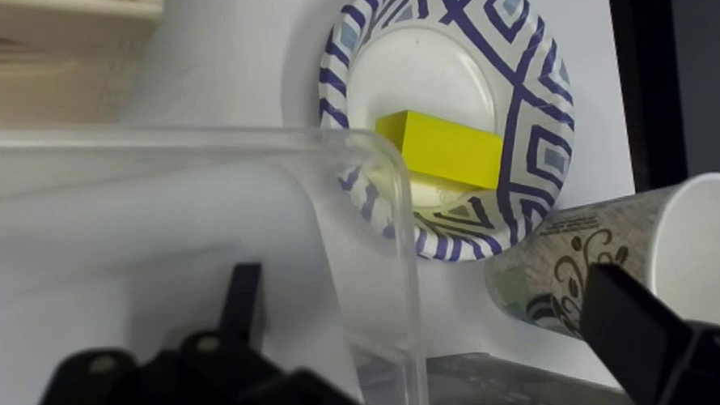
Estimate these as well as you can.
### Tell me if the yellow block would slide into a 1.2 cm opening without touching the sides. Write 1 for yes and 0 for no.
0

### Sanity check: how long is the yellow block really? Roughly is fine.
Maybe 7 cm.

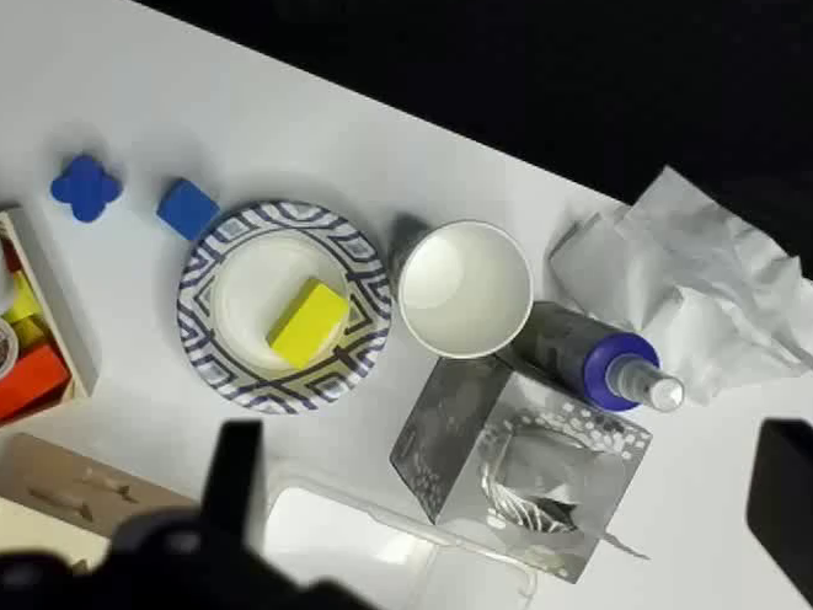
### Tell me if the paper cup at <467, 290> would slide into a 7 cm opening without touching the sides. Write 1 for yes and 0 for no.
0

